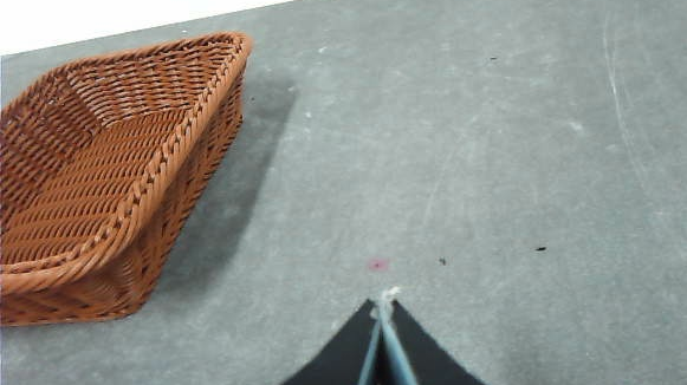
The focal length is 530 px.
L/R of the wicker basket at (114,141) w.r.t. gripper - Left
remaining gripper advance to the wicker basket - 32.5 cm
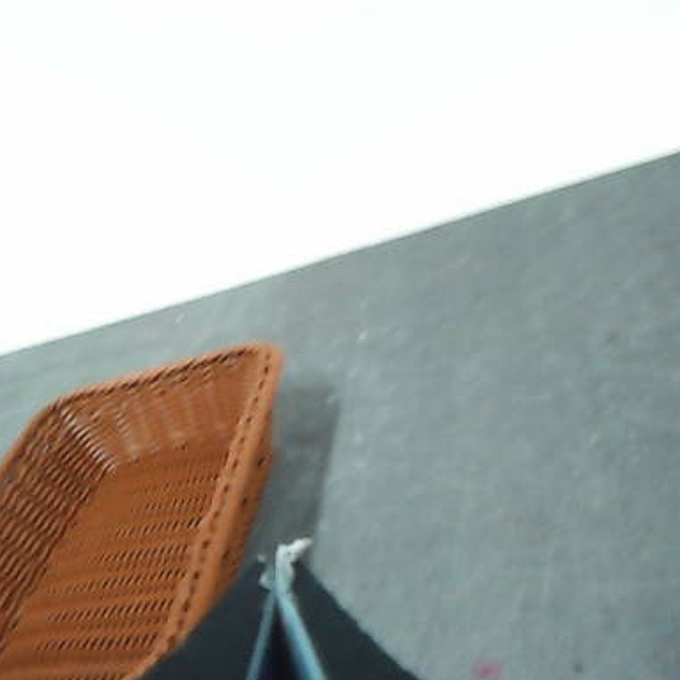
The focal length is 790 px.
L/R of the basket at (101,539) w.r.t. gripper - Left
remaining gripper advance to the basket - 32.2 cm
